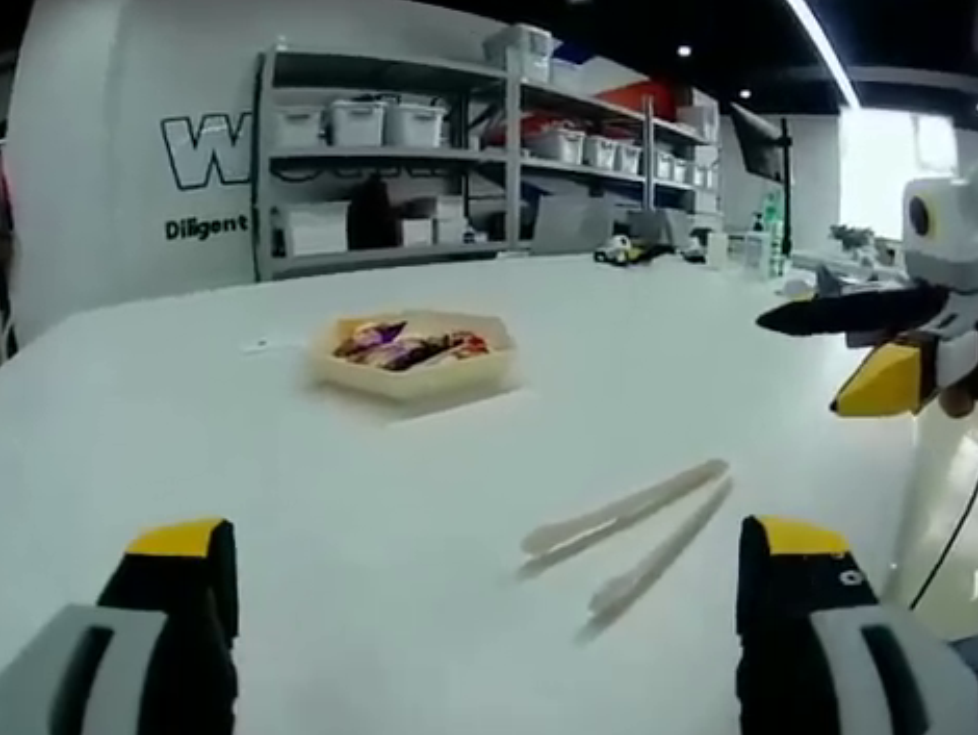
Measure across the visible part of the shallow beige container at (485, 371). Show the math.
Real span ≈ 18.1 cm
Opposite edges: (311, 356), (512, 356)
Span in the image = 512 − 311 = 201 px
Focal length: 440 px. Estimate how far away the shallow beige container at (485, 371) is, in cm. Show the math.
Depth = focal length × real span ÷ span in the image = 440 × 18.1 ÷ 201 = 39.6 cm
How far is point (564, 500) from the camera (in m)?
0.23
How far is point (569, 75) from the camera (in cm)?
277.3
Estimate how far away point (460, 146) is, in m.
2.94
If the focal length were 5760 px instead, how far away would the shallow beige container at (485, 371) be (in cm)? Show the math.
Depth = focal length × real span ÷ span in the image = 5760 × 18.1 ÷ 201 = 518.7 cm
